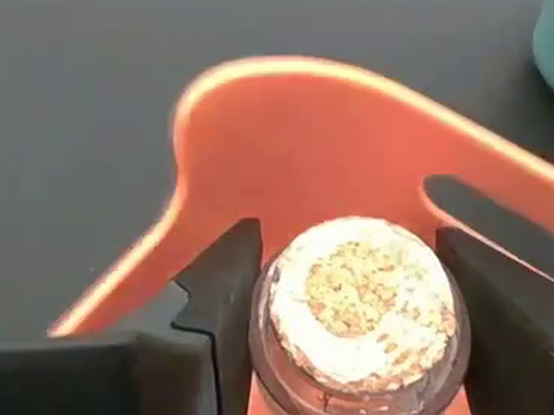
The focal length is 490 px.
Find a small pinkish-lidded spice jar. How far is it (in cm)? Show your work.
Pixel: (361, 324)
Endpoints: (252, 322), (468, 322)
Apparent size = 468 - 252 = 216 px
Actual size ~ 3.3 cm
Distance = focal length * actual size / apparent size = 490 * 3.3 / 216 = 7.5 cm
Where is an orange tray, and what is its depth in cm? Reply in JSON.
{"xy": [314, 143], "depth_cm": 10.6}
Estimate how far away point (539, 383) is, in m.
0.066
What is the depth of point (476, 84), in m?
0.214
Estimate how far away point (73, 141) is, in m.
0.190
